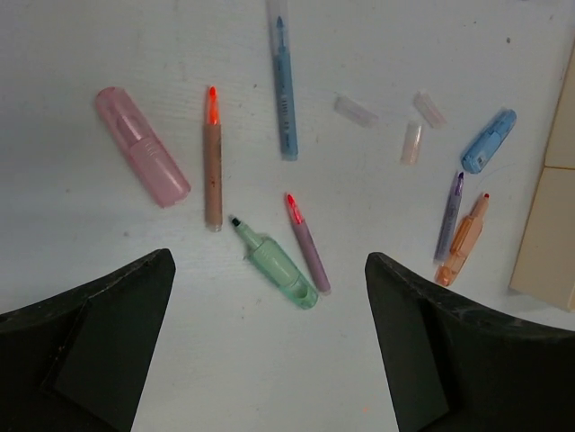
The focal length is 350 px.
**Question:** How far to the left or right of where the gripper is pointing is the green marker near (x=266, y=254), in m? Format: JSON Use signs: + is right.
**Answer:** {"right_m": -0.007}

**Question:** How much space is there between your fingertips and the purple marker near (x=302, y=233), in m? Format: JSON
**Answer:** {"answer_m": 0.160}

